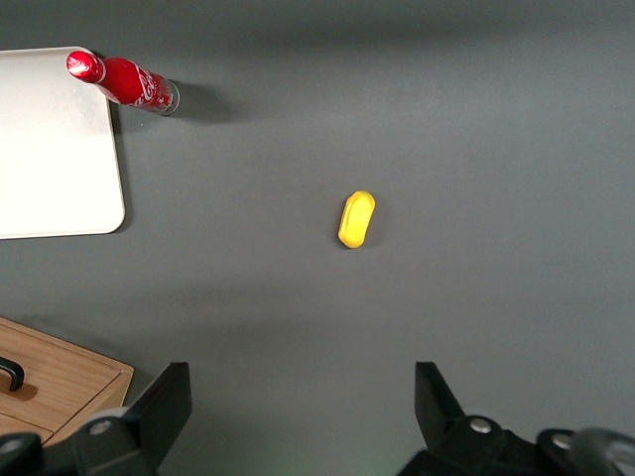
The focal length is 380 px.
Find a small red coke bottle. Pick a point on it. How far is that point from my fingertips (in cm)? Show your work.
Where the fingertips would meet: pixel (298, 369), depth ~ 15.5 cm
Small red coke bottle: pixel (129, 84), depth ~ 42.8 cm
Ahead = object depth - fingertip depth = 42.8 - 15.5 = 27.3 cm
Right of the fingertips ~ -20.8 cm
Down from the fingertips ~ -22.7 cm
Distance = sqrt(ahead**2 + right**2 + down**2) = sqrt(27.3**2 + (-20.8)**2 + (-22.7)**2) = 41.1 cm
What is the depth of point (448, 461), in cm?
8.0
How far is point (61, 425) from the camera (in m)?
0.475
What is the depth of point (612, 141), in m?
0.562
